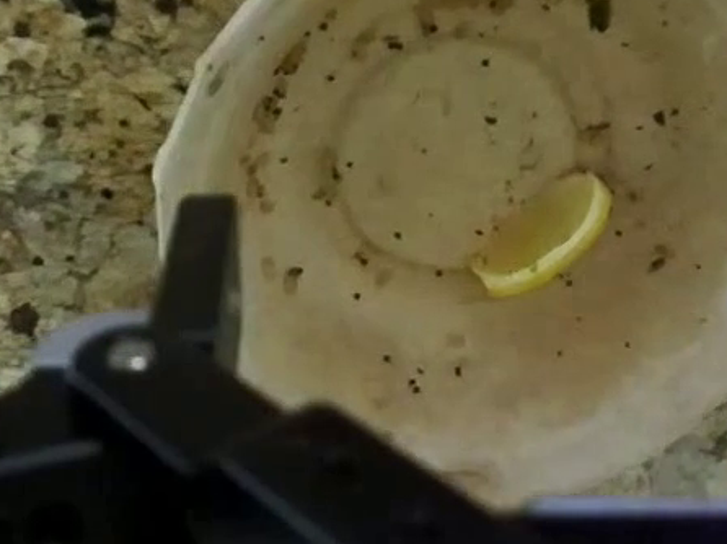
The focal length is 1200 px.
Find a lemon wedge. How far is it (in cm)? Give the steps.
Pixel: (543, 233)
Edges: (484, 287), (607, 187)
Size in pixels = √((607 - 484)² + (287 - 187)²) = 159 px
True size ≈ 5.4 cm
Depth = focal length × true size / size in pixels = 1200 × 5.4 / 159 = 40.8 cm
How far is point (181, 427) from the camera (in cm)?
10.3
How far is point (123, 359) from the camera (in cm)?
11.4
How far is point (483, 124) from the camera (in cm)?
40.4
